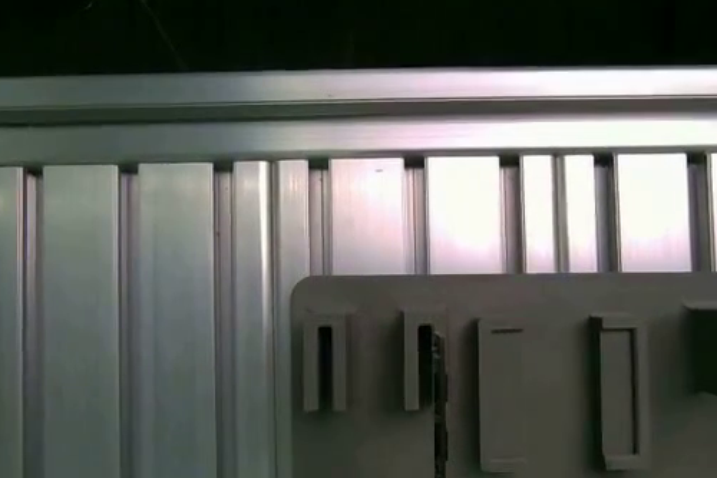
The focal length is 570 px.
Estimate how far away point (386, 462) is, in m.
0.23
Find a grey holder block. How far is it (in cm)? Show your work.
Location: (618, 336)
Endpoints: (619, 315), (624, 470)
Span in pixels = √((624 - 619)² + (470 - 315)²) = 155 px
Real span ≈ 5.9 cm
Distance from the camera = focal length × real span / span in pixels = 570 × 5.9 / 155 = 21.7 cm
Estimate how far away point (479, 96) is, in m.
0.23
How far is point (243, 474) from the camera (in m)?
0.23
